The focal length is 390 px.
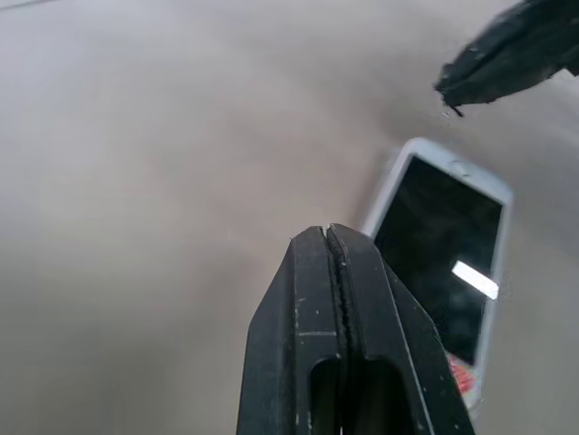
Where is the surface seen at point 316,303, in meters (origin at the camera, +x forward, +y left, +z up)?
(0.064, -0.004, -0.014)

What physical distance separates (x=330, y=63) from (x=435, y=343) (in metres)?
0.186

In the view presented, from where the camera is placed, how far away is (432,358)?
0.058 metres

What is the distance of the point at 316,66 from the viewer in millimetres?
208

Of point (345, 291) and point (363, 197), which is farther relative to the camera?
point (363, 197)

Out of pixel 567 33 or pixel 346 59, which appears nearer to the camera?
pixel 567 33

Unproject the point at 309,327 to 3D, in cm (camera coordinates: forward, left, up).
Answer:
(6.0, -0.3, -1.7)

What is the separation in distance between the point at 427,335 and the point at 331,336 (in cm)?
1.6

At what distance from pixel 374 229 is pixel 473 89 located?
0.083 meters

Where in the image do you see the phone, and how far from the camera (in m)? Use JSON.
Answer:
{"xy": [440, 254], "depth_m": 0.154}

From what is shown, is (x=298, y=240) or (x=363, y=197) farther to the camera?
(x=363, y=197)

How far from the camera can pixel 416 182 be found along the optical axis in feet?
0.565

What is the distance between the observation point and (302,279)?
6.9cm

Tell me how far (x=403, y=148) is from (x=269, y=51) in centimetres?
8.5

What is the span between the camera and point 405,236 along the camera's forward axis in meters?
0.153

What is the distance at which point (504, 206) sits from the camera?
0.181 meters

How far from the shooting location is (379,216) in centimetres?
15.6

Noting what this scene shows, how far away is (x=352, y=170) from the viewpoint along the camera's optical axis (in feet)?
0.561
